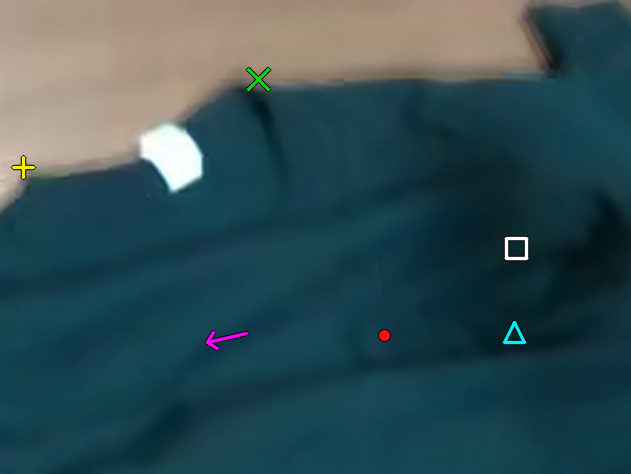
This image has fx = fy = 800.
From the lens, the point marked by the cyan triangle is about 52.5 centimeters away.
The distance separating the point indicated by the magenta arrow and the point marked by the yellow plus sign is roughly 14.1 centimeters.
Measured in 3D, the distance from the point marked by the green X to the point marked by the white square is 20.9 centimeters.
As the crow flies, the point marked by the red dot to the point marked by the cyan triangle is 9.8 centimeters.
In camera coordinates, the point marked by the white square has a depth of 56.6 centimeters.
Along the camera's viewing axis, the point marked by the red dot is 47.5 centimeters out.
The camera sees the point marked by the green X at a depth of 55.1 centimeters.
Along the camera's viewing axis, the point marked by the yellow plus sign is 42.7 centimeters out.
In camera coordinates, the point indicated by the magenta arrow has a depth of 41.7 centimeters.
